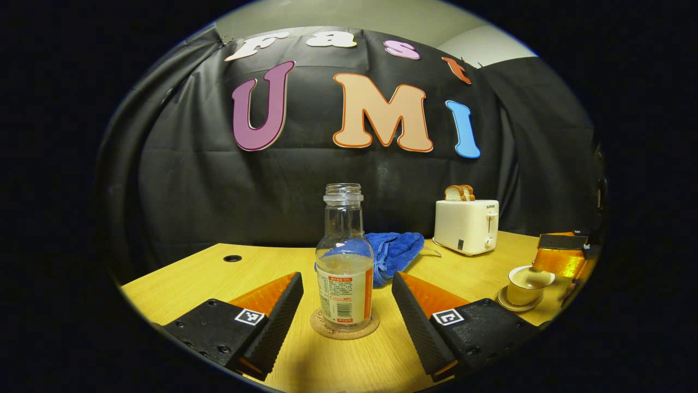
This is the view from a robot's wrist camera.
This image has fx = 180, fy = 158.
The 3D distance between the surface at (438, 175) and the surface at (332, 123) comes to 39 centimetres.
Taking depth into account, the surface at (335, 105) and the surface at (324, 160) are 21 centimetres apart.
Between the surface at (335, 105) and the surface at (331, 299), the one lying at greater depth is the surface at (335, 105).
